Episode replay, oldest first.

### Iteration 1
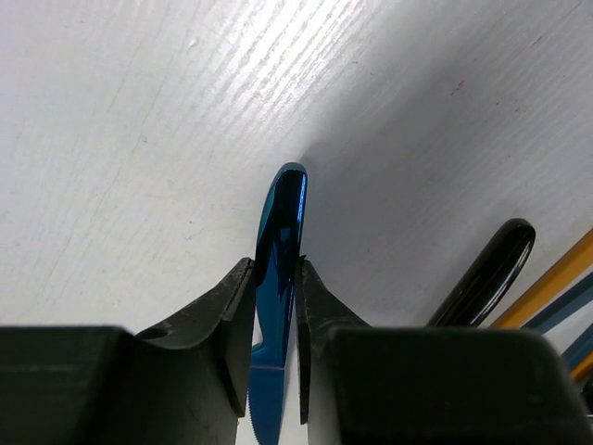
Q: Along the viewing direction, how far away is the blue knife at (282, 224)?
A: Roughly 136 millimetres
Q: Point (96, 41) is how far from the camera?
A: Roughly 137 millimetres

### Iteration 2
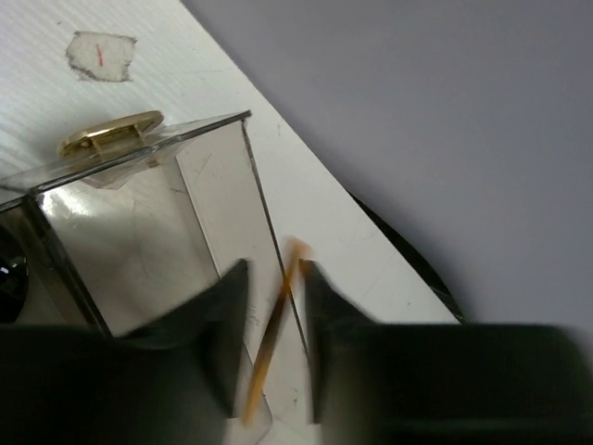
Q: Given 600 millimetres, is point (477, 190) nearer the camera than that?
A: Yes
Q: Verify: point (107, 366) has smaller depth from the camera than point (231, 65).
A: Yes
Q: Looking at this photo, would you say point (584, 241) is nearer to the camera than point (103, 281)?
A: No
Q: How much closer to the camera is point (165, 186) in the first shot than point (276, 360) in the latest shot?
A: 102 millimetres
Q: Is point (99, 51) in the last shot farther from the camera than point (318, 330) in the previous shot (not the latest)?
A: Yes

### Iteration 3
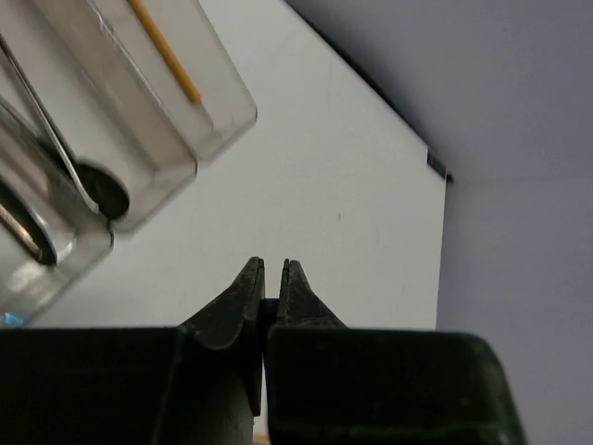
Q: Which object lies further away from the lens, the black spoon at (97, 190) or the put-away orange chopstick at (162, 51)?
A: The put-away orange chopstick
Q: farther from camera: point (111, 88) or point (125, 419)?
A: Point (111, 88)
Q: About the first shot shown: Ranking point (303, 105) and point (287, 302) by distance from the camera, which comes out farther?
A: Point (287, 302)
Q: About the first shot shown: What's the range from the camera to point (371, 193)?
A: Roughly 144 millimetres
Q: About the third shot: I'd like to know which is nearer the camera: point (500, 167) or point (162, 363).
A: Point (162, 363)
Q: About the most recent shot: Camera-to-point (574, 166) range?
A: Roughly 684 millimetres
